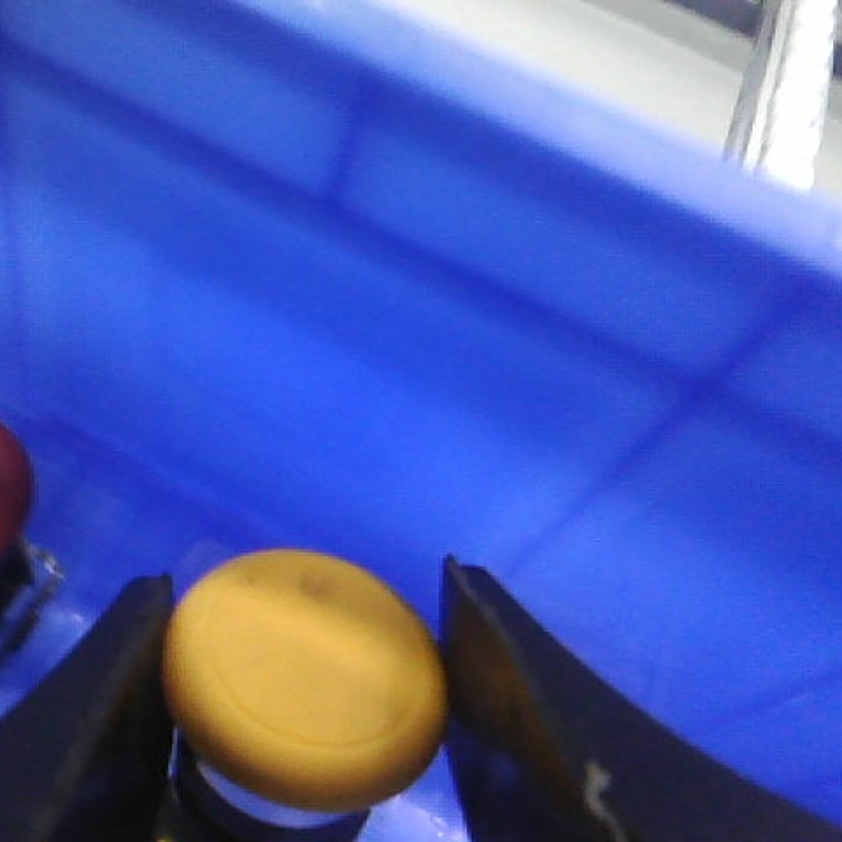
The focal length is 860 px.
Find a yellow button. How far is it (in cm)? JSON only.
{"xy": [306, 679], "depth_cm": 9.8}
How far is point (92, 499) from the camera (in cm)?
23.8
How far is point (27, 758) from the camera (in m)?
0.074
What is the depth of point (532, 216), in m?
0.100
